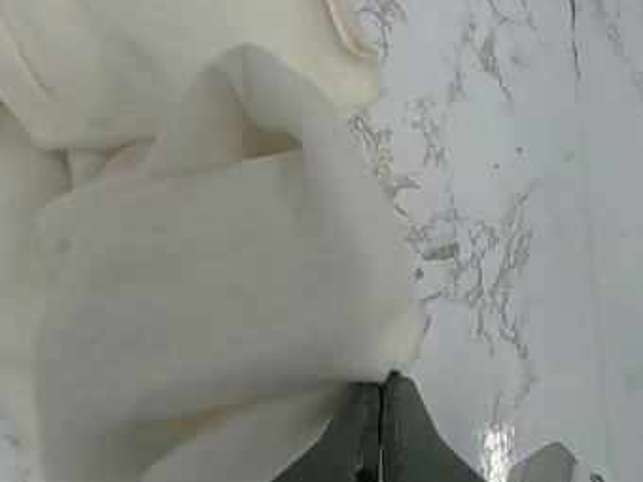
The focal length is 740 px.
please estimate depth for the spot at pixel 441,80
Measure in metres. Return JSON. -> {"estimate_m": 0.452}
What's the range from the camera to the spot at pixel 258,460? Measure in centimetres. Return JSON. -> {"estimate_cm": 16.3}
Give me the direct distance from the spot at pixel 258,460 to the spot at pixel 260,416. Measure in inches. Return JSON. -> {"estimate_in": 0.4}
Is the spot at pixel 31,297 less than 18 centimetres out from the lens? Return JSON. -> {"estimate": false}
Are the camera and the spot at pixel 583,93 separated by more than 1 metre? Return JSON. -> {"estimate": false}
